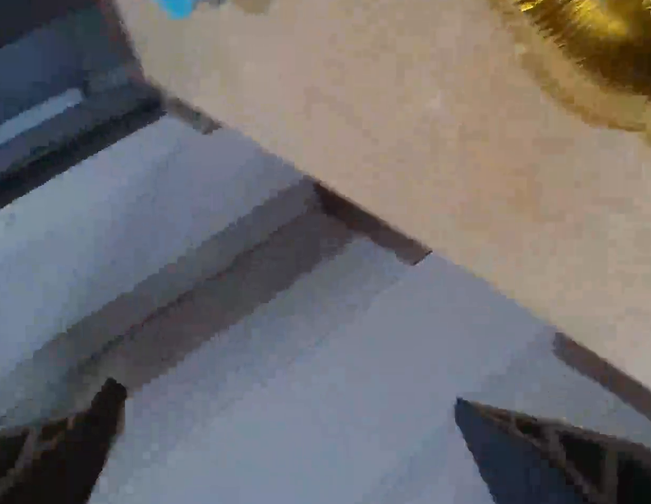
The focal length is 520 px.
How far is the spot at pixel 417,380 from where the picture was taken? 1488mm
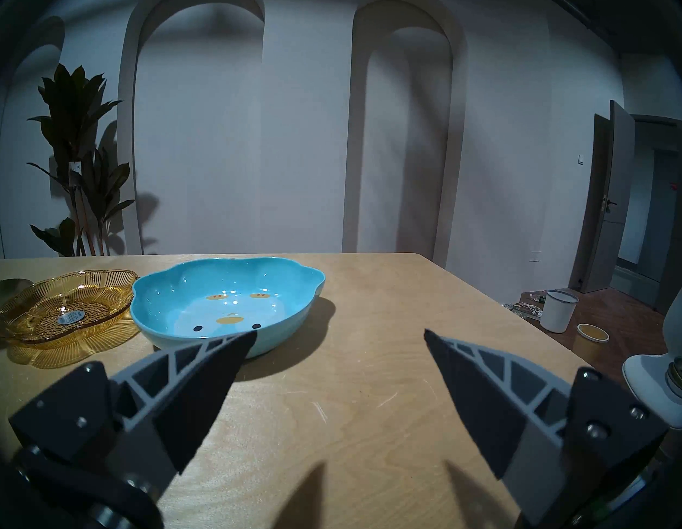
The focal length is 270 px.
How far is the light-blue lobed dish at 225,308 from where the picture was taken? 356mm
